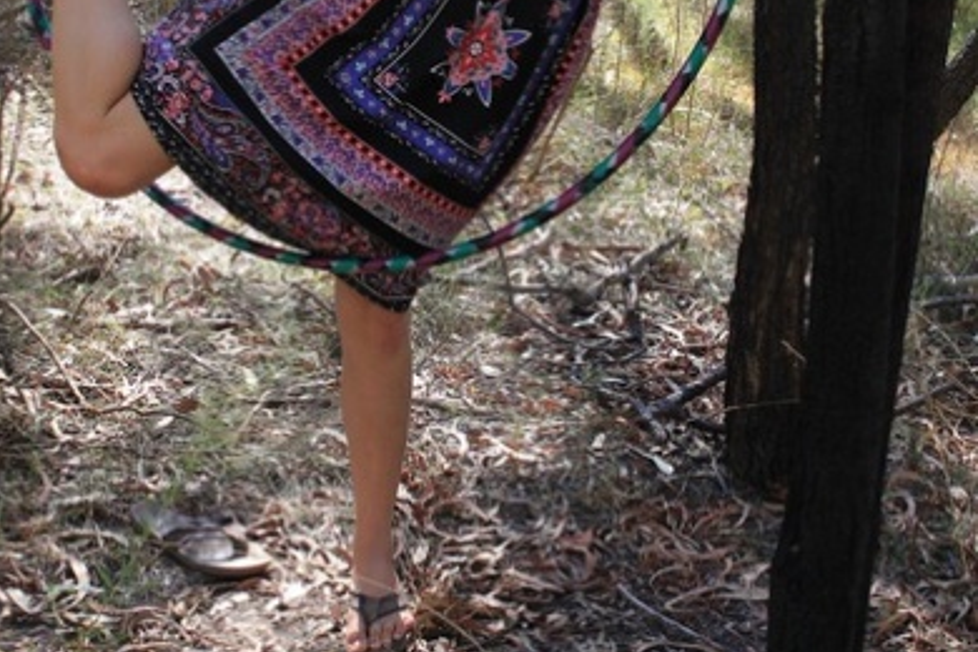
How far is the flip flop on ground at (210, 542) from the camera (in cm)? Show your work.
Edge pixels: (139, 525), (268, 556)
True size ≈ 25.8 cm
Size in the image = √((268 − 139)² + (556 − 525)²) = 133 px
Focal length ≈ 1680 px
Distance = focal length × true size / size in the image = 1680 × 25.8 / 133 = 325.9 cm
